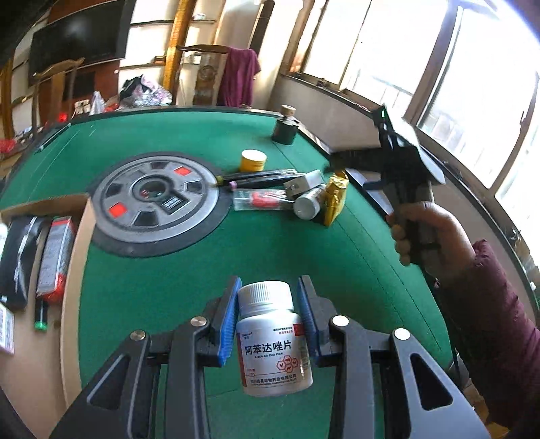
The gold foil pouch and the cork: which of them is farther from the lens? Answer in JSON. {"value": "cork"}
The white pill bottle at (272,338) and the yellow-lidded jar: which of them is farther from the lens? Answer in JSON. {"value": "yellow-lidded jar"}
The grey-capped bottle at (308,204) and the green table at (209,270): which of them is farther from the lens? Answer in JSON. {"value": "grey-capped bottle"}
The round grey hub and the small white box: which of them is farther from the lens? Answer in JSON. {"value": "small white box"}
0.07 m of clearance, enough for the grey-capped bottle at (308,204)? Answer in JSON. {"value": true}
